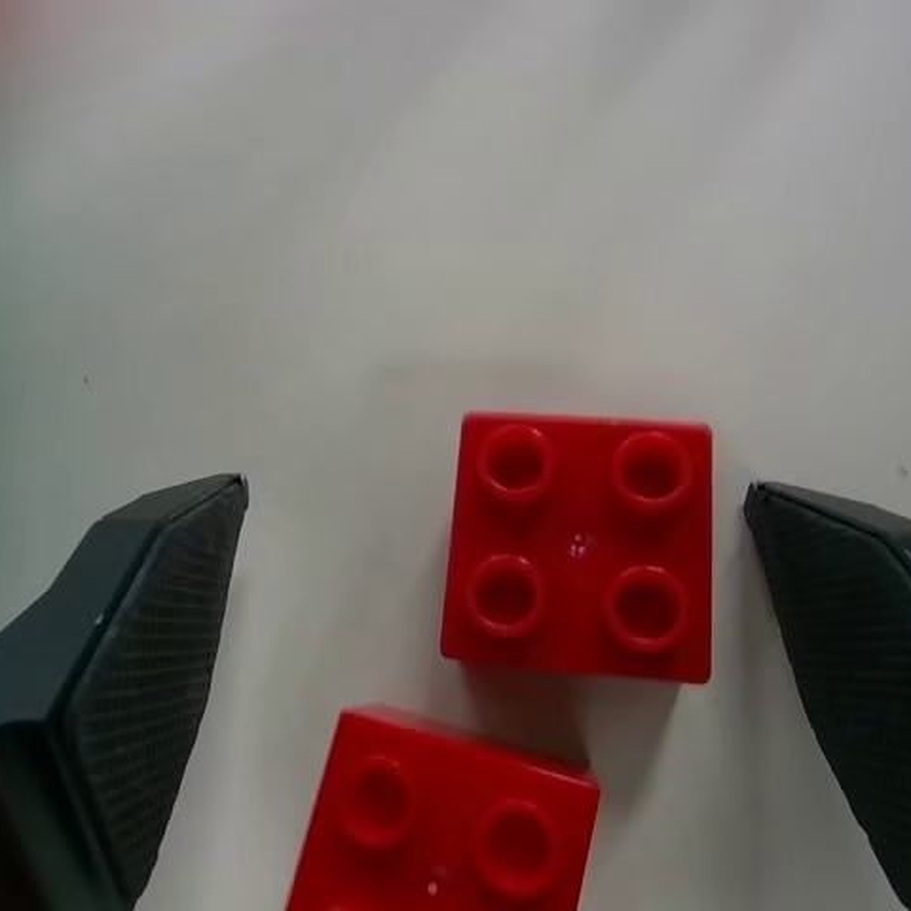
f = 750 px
**With the gripper opened to 2 inches, will the red block located at (583, 513) fit between the fingers? Yes or no?**
yes

**what depth is the red block located at (583, 513) at
Tell me briefly.**
I'd estimate 3.6 inches.

